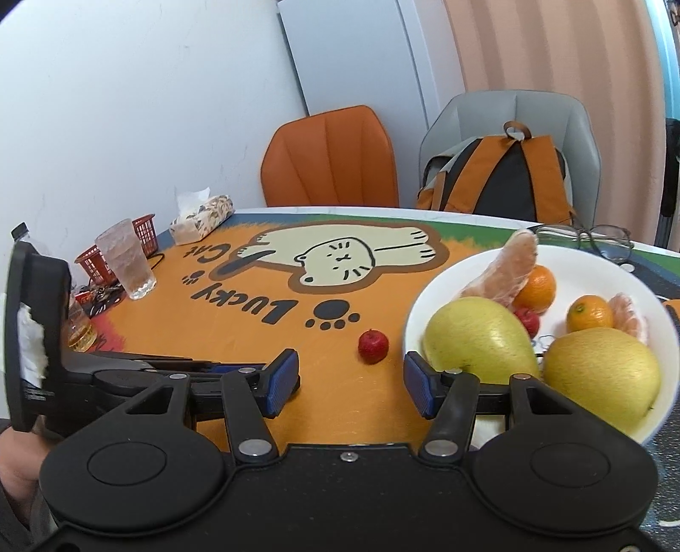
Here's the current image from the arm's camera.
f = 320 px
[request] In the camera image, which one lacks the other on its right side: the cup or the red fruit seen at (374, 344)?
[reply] the red fruit
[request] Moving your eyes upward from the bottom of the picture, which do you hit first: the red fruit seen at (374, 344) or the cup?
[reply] the red fruit
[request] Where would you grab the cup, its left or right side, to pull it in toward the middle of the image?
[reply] right
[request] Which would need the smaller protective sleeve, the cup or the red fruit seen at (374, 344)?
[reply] the red fruit
